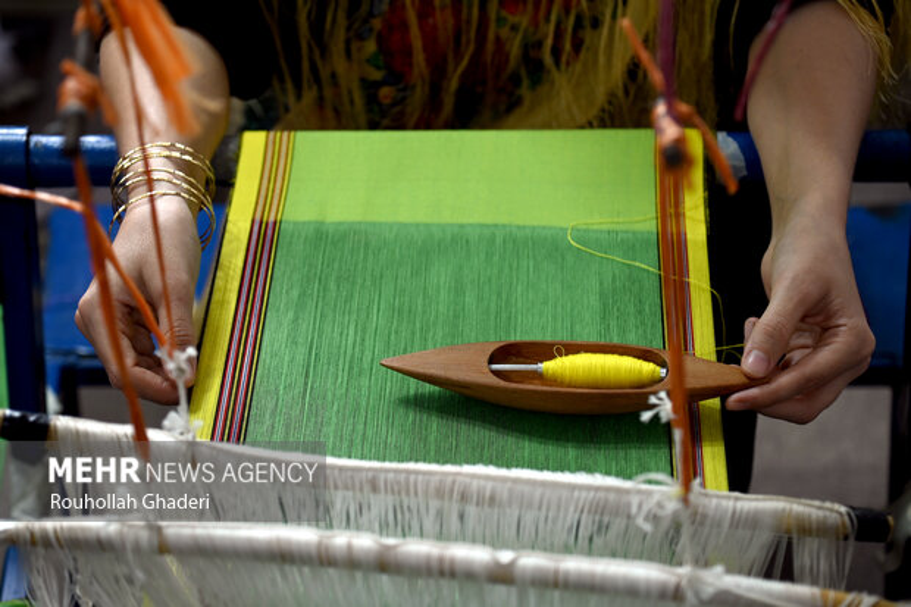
**What depth would a depth sensor at the camera report for pixel column 382, row 63? (Unit: m) Return JSON.**
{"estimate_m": 1.172}

**Estimate the camera's range to the yellow yarn at column 601, row 371. (Unit: m) Return JSON.**
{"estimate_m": 0.869}

**Estimate the real-world distance between the gold bangle bracelet at column 163, row 175 and the yellow yarn at column 601, row 371. (Unit: m) Return JSON.**
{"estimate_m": 0.342}

